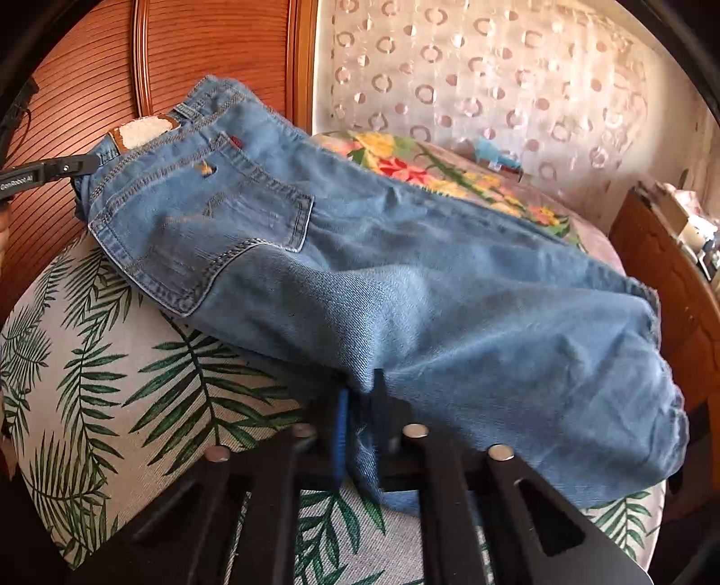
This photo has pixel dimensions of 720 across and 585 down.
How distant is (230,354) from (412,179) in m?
0.912

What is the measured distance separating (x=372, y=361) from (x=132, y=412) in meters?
0.148

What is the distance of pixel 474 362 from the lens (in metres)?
0.144

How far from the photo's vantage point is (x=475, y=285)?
17.0cm

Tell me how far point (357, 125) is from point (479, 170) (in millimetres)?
1173

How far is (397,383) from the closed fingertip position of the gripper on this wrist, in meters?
0.020

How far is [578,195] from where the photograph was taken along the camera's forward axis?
1267mm

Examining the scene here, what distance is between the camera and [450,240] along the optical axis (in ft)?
0.672

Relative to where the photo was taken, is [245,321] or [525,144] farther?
[525,144]

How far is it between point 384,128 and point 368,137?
86.6cm

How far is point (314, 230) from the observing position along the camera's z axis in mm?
201

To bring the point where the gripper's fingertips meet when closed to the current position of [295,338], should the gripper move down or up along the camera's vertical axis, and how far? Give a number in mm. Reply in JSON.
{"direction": "up", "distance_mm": 23}

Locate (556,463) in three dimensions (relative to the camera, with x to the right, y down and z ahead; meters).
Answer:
(0.114, 0.088, 0.109)

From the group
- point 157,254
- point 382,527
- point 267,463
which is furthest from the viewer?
point 157,254

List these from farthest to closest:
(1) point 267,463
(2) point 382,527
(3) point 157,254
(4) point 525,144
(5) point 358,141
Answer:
1. (4) point 525,144
2. (5) point 358,141
3. (3) point 157,254
4. (2) point 382,527
5. (1) point 267,463

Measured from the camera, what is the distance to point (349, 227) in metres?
0.206

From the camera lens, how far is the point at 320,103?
174.5 cm

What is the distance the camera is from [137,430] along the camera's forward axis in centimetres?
11.5

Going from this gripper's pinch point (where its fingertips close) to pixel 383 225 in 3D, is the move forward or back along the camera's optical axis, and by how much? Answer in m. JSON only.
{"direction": "forward", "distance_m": 0.086}

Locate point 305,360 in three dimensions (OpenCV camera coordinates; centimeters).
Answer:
(-2.4, 2.4, 12.8)

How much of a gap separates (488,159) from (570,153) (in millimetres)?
585

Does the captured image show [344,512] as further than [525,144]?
No

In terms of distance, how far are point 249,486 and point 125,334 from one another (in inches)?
6.75

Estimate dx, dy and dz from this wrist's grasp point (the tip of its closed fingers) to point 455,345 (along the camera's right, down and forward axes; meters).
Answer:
(0.051, -0.017, 0.011)

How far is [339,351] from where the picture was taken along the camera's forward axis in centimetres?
11.5

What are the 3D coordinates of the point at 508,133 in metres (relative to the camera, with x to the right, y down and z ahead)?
(0.973, -1.120, 1.320)

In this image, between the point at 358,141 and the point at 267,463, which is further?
the point at 358,141
